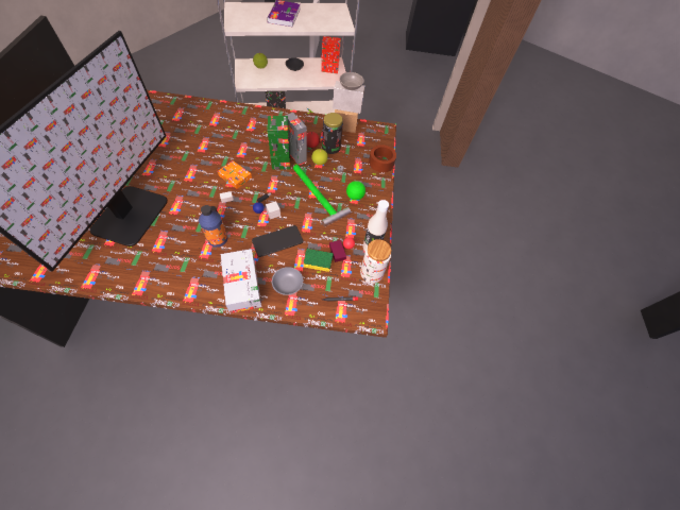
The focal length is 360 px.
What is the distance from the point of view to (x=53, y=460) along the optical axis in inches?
56.52

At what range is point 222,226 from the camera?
3.690ft

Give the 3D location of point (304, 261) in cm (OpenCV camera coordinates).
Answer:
(-11.4, 2.2, 113.9)

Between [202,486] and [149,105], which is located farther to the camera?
[202,486]

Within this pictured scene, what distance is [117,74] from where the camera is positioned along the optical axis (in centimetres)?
99.0

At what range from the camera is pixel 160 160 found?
53.13 inches

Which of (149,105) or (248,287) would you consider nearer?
(248,287)

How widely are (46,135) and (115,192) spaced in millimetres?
279

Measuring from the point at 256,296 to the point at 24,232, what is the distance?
1.889 ft

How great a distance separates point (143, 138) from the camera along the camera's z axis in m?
1.161

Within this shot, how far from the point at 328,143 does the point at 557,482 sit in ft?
5.652

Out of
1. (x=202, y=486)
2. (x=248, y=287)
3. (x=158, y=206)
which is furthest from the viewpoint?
(x=202, y=486)

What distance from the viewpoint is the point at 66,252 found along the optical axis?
99.7 centimetres

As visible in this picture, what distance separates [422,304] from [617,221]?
151.2cm

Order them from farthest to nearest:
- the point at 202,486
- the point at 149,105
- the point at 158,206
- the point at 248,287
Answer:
the point at 202,486, the point at 158,206, the point at 149,105, the point at 248,287

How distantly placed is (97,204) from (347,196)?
790 millimetres

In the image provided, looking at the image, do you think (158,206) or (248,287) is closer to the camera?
(248,287)

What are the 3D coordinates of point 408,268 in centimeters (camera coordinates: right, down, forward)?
(39.0, 7.5, 202.3)

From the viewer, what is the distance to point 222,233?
113.8cm

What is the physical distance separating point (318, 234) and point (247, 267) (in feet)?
0.922

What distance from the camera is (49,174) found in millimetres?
881

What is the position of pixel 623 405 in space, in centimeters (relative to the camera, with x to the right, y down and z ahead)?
(136.7, 72.6, 171.9)

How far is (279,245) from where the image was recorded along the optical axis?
1186 millimetres
